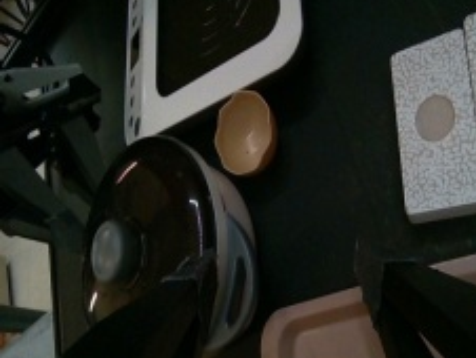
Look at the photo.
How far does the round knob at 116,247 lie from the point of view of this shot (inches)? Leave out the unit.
7.0

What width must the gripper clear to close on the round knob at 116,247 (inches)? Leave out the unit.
1.2

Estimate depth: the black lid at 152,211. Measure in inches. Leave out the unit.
7.3

